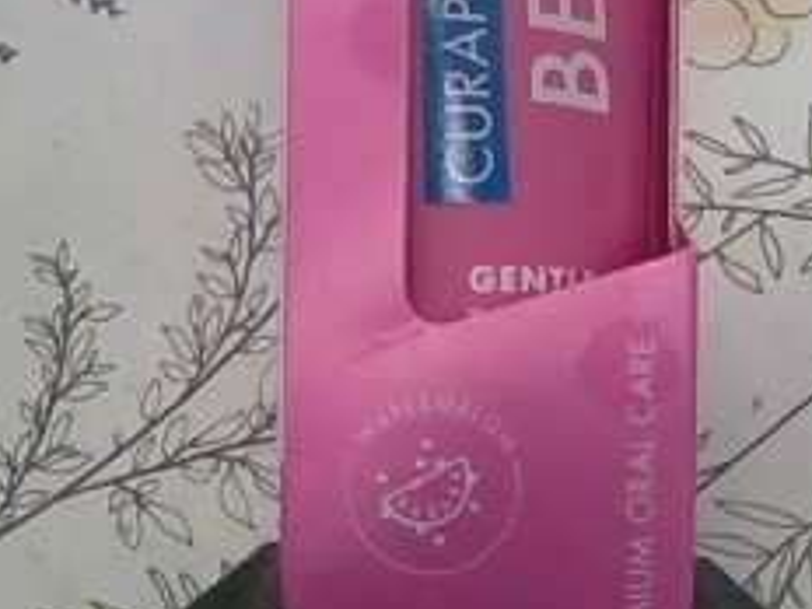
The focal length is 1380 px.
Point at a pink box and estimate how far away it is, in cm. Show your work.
Location: (495, 274)
Edges: (287, 259), (693, 263)
Apparent size = sqrt((693 - 287)^2 + (263 - 259)^2) = 406 px
Physical size ≈ 3.6 cm
Depth = focal length * physical size / apparent size = 1380 * 3.6 / 406 = 12.2 cm
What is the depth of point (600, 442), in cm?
12.1
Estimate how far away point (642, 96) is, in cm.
13.0
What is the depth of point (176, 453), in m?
0.15
